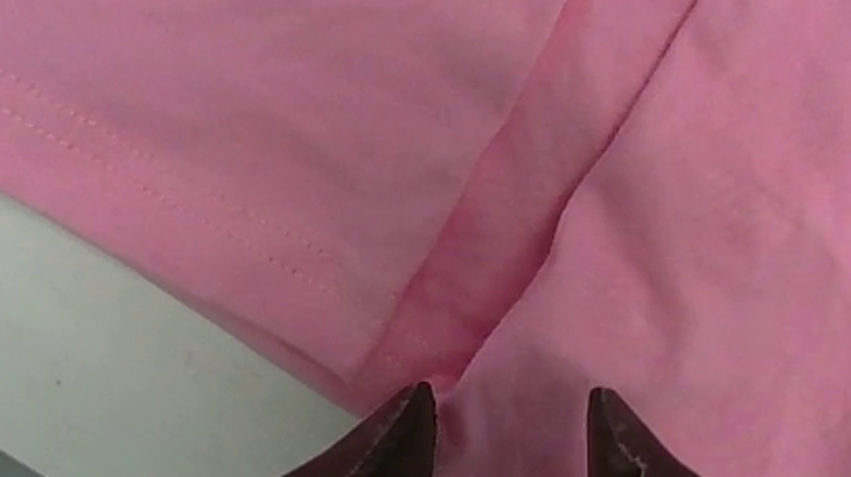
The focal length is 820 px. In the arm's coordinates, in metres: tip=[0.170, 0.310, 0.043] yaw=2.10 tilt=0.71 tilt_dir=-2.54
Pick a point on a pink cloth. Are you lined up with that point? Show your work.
Pink cloth: pixel (704, 110)
Where the gripper would land if lowered vertically: (518, 381)
Offset right in the picture ≈ 0.037 m
Offset up in the picture ≈ 0.055 m
Picture right, in the arm's axes = (cos(yaw), sin(yaw)) = (cos(2.10), sin(2.10)) = (-0.505, 0.863)
Picture up, in the arm's axes = (-sin(yaw), cos(yaw)) = (-0.863, -0.505)
Move = offset right × picture right + offset up × picture up = 0.037 × (-0.505, 0.863) + 0.055 × (-0.863, -0.505) = (-0.066, 0.004) m
New position = tip + move = (0.170, 0.310) + (-0.066, 0.004) = (0.104, 0.314) m
Distance to move = √((-0.066)² + 0.004²) = 0.066 m
Lined up (within 0.02 m)? 0.066 ≥ 0.02, so no
